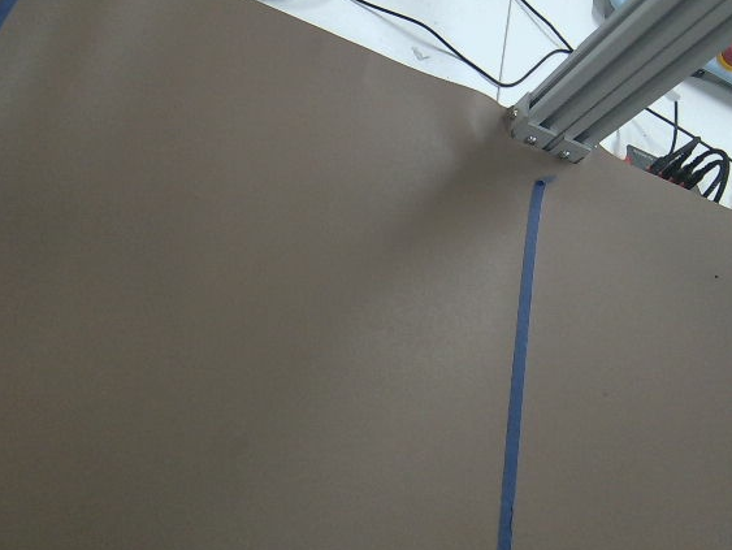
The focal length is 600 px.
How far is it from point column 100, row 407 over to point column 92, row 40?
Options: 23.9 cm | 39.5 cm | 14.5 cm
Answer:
23.9 cm
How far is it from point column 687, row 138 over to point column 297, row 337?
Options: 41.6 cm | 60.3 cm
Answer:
60.3 cm
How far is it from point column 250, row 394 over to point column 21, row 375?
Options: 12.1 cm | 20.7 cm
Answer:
12.1 cm
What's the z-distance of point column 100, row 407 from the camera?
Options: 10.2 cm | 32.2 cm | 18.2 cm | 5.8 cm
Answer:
32.2 cm
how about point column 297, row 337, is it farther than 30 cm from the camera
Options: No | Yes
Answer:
Yes
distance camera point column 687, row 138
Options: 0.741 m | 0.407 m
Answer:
0.741 m
